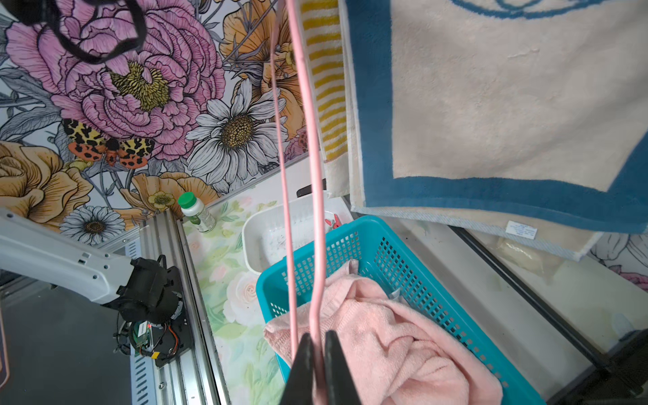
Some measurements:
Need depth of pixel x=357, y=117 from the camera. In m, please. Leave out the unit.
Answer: 0.310
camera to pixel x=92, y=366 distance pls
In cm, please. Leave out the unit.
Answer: 44.4
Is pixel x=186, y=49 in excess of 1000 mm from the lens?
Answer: No
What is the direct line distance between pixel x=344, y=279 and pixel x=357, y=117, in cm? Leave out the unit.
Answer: 25.1
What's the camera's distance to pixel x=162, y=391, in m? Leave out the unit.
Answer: 0.405
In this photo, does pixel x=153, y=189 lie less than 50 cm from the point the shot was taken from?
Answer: No
